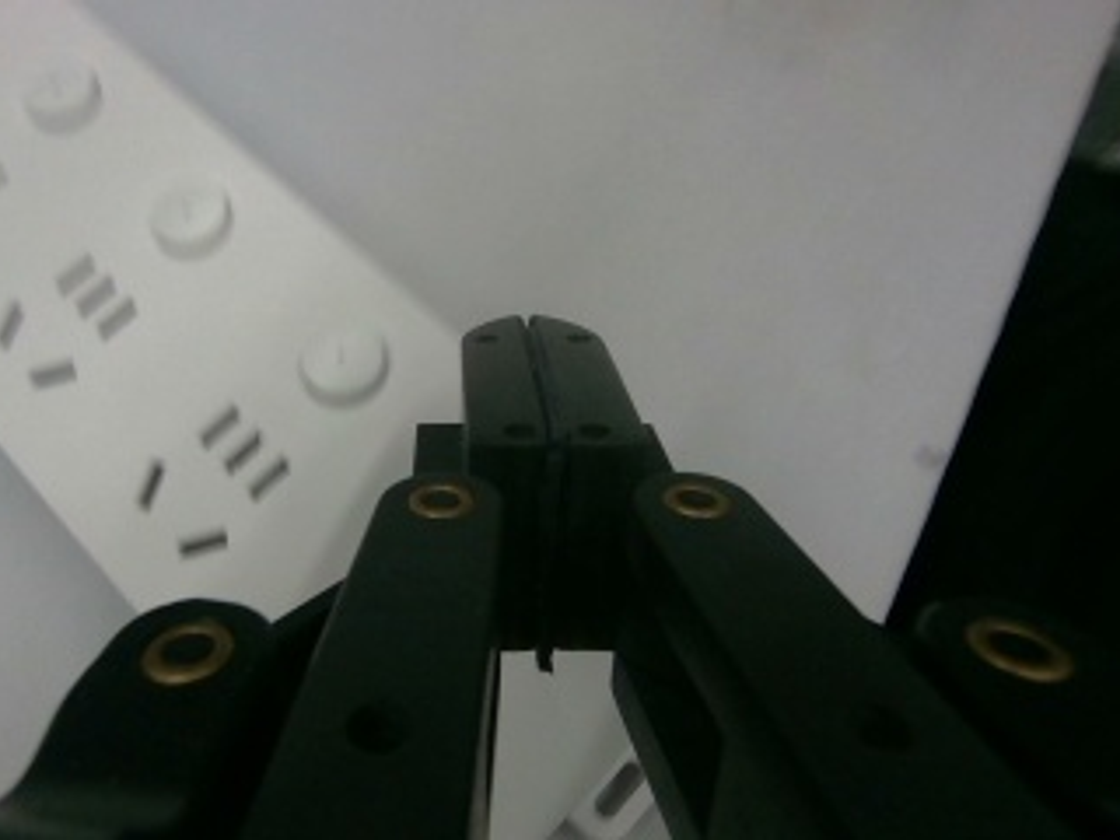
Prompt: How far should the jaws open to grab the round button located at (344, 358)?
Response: 1.4 cm

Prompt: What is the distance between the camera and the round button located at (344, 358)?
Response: 13.0 cm

